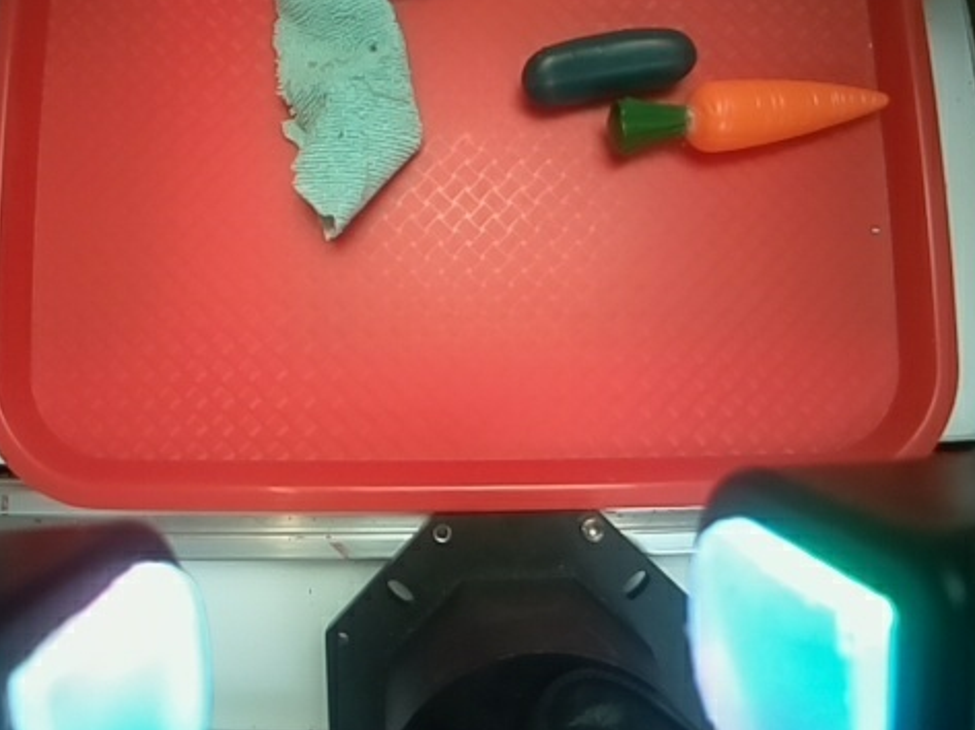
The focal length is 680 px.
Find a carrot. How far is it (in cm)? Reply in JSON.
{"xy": [736, 114], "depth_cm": 27.9}
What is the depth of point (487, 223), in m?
0.30
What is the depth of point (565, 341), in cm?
29.4
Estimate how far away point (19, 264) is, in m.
0.29
